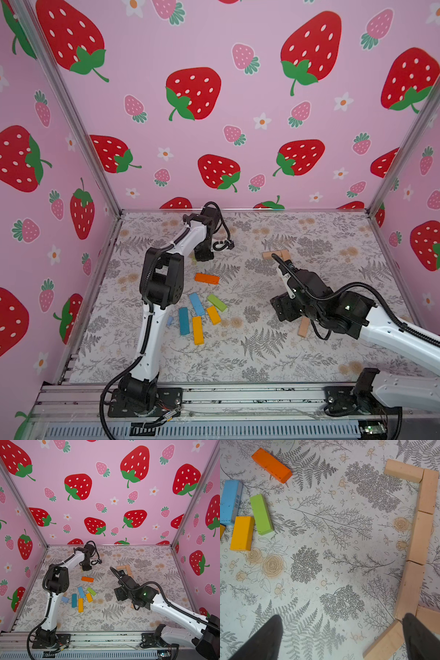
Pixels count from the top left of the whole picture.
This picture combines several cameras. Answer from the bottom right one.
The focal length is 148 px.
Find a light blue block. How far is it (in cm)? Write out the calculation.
Position in the image: (227, 501)
Endpoints: (224, 524), (235, 480)
Size in the image = √((235 − 224)² + (524 − 480)²) = 45 px
Actual size ≈ 9.0 cm
Depth = focal length × actual size ÷ size in the image = 148 × 9.0 ÷ 45 = 29.6 cm
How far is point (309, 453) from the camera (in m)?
0.33
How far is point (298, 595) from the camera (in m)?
0.26
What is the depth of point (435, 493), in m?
0.28
